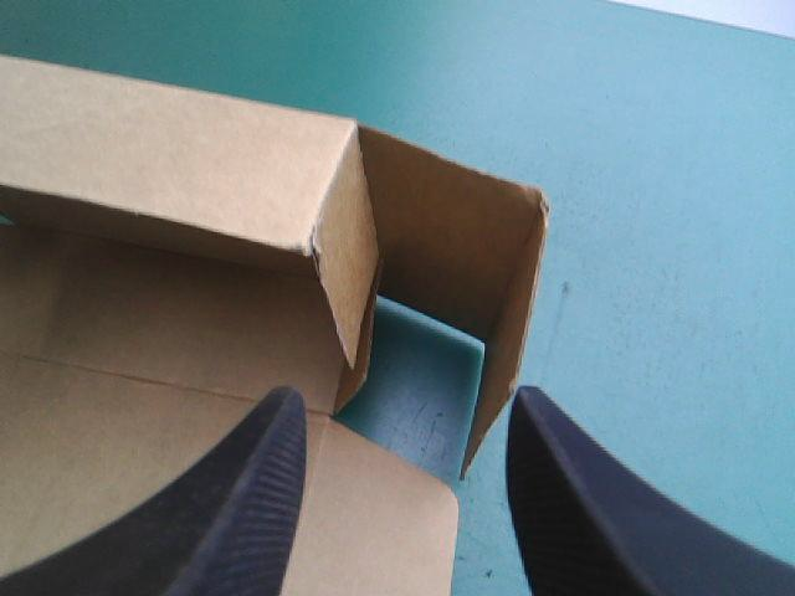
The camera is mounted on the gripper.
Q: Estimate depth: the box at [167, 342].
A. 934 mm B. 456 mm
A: B
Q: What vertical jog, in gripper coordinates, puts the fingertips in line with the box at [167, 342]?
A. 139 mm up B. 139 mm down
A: B
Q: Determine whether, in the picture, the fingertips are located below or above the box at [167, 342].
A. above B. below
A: B
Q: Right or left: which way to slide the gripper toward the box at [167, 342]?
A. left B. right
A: A
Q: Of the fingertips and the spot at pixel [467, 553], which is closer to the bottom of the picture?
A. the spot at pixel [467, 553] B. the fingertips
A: A
